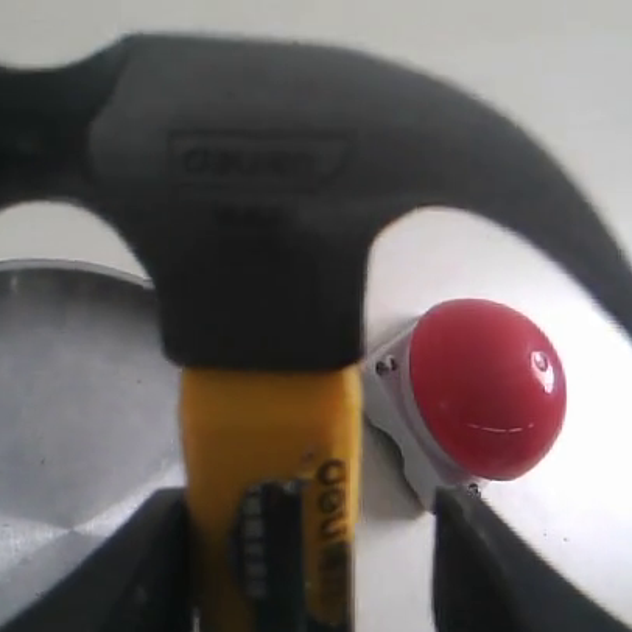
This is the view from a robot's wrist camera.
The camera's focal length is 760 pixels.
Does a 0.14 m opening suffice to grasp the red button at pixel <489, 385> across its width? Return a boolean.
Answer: True
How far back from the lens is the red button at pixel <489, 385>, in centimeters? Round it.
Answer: 34 cm.
